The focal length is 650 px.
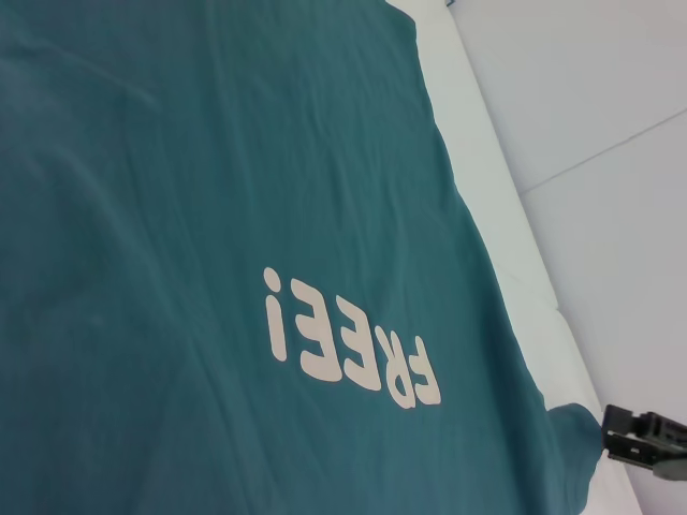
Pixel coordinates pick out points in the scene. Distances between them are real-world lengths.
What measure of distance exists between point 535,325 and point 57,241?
60.8 centimetres

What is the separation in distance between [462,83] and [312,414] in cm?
76.8

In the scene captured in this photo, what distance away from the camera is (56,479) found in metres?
0.182

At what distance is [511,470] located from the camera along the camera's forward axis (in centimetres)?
46.5

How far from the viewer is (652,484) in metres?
0.771

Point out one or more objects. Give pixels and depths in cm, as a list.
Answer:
- shirt (215,214): 30.7 cm

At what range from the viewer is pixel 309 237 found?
377 mm

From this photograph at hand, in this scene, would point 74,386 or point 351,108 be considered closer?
point 74,386

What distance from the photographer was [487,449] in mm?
455

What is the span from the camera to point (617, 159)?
911 millimetres

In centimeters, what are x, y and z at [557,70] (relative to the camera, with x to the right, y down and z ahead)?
(33.4, -29.1, 99.9)

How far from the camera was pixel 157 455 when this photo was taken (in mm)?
214

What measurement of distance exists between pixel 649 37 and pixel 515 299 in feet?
1.592

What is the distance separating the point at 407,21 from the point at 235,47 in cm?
42.4

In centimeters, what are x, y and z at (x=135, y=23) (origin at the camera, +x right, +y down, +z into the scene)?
(-9.8, -11.7, 32.4)

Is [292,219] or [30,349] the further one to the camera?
[292,219]

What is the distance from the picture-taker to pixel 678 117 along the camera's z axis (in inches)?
34.55

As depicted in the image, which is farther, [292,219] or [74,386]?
[292,219]
